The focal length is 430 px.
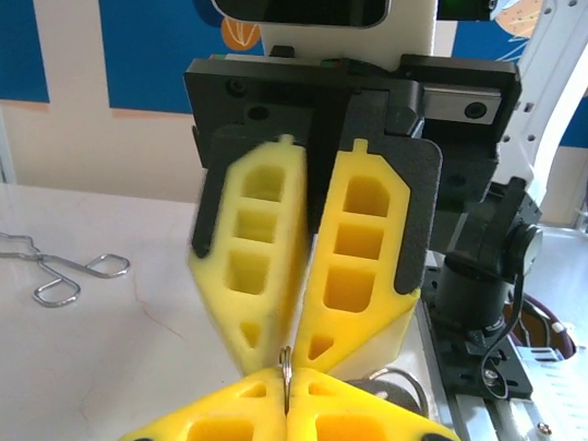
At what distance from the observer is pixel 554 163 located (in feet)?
2.18

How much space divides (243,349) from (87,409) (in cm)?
27.3

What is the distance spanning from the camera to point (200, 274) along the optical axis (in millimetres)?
104

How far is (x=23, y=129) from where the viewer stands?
75.8cm

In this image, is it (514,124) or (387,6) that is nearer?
(387,6)

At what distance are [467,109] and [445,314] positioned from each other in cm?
31.8

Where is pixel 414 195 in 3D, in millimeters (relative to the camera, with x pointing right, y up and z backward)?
(29, 6, -104)

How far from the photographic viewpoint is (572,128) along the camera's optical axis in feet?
2.11

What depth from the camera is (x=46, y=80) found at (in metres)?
0.72

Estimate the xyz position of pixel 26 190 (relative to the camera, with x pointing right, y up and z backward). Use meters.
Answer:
(-0.437, 0.049, -0.685)

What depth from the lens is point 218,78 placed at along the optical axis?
0.12m

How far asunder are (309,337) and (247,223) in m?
0.03

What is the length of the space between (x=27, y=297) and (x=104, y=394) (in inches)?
6.76

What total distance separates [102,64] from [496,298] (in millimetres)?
671

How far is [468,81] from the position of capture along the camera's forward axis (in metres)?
0.12

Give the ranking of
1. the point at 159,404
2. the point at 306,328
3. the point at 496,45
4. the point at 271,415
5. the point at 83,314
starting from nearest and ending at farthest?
the point at 271,415
the point at 306,328
the point at 159,404
the point at 83,314
the point at 496,45

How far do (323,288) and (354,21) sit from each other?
63 mm

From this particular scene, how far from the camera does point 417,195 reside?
10.4 cm

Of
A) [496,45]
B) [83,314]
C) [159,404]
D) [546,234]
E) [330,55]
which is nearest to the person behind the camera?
[330,55]

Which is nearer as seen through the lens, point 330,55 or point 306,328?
point 306,328

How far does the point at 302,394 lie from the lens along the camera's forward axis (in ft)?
0.25

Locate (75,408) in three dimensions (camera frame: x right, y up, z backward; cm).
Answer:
(-16.0, -13.8, -30.4)

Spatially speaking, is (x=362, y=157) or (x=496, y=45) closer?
(x=362, y=157)
